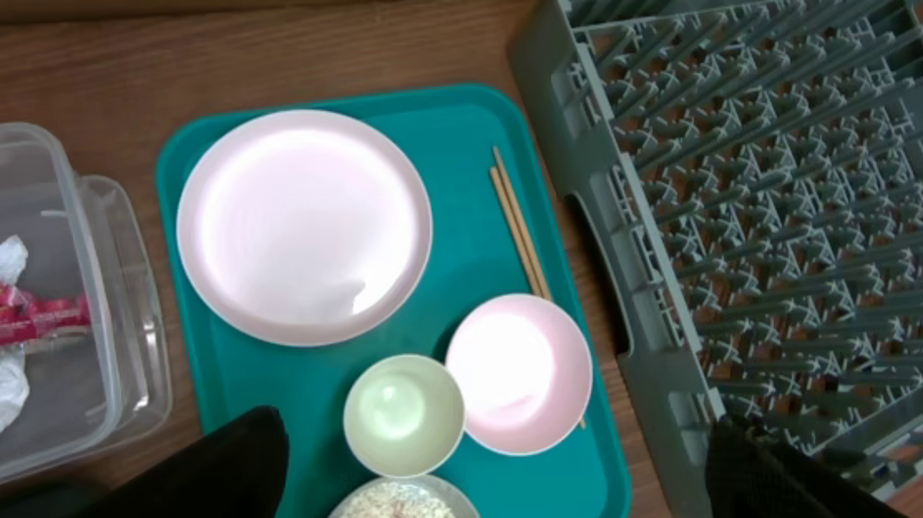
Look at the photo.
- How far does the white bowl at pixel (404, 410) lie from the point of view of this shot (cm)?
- Around 35.1 centimetres.
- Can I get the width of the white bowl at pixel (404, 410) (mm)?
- About 76 millimetres, judging by the image.
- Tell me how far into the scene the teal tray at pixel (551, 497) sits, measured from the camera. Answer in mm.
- Maybe 447 millimetres.
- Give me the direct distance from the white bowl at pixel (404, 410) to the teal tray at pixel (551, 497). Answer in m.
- Around 0.175 metres, point to point.
